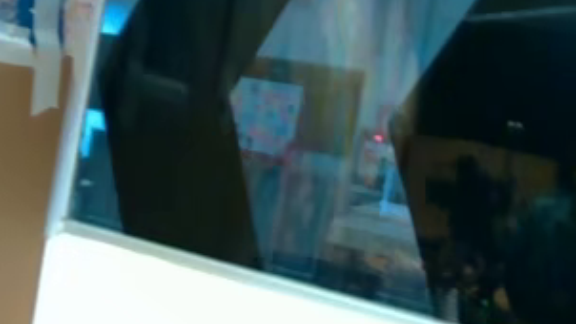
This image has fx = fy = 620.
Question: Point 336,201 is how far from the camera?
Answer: 77.4 cm

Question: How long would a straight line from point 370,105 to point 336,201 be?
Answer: 12.3 cm

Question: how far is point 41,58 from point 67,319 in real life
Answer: 35.5 cm

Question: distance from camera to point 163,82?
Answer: 83.2 cm

